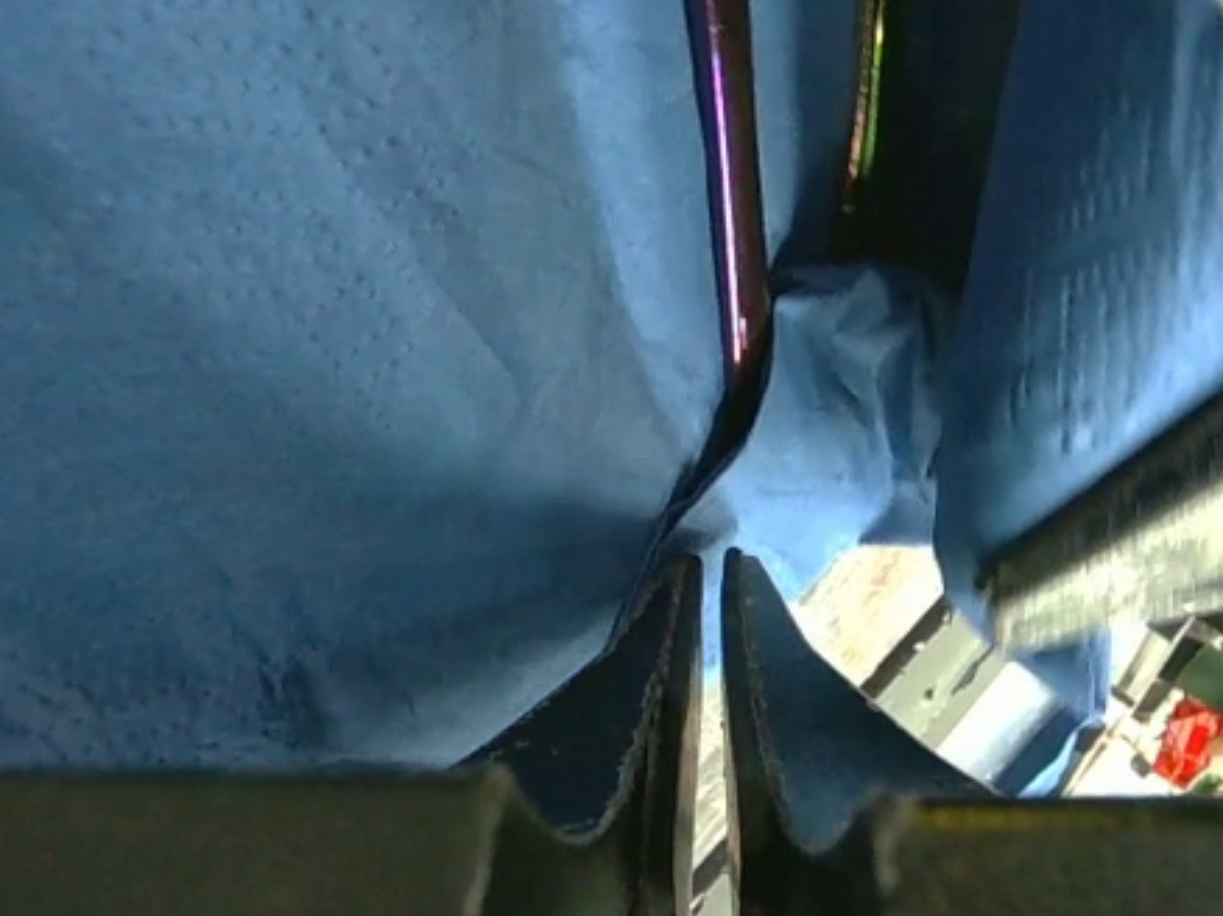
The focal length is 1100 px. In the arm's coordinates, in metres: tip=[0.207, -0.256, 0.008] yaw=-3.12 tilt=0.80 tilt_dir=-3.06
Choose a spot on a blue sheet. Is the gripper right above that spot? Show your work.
Blue sheet: at (277, 389)
Spot straight below the gripper: (706, 578)
Error right in the picture ~ -0.043 m
Error up in the picture ~ 0.067 m
Picture right, in the arm's axes = (cos(yaw), sin(yaw)) = (cos(-3.12), sin(-3.12)) = (-1.000, -0.022)
Picture up, in the arm's axes = (-sin(yaw), cos(yaw)) = (0.022, -1.000)
Move = error right * picture right + error up * picture up = -0.043 * (-1.000, -0.022) + 0.067 * (0.022, -1.000) = (0.044, -0.066) m
New position = tip + move = (0.207, -0.256) + (0.044, -0.066) = (0.251, -0.322) m
Distance to move = sqrt(0.044**2 + (-0.066)**2) = 0.079 m
Lined up (within 0.02 m)? 0.079 >= 0.02, so no
